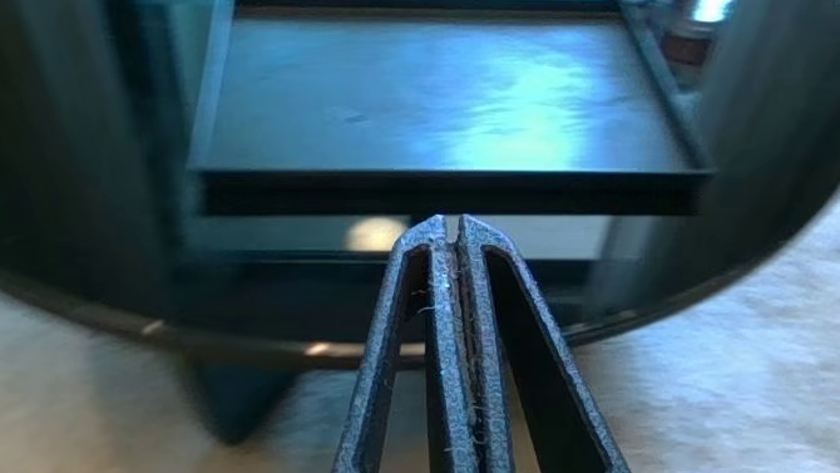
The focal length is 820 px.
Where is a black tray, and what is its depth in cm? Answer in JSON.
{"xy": [456, 99], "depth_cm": 63.8}
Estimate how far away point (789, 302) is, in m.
1.115
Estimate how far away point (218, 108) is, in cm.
61.6
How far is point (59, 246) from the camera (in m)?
0.525
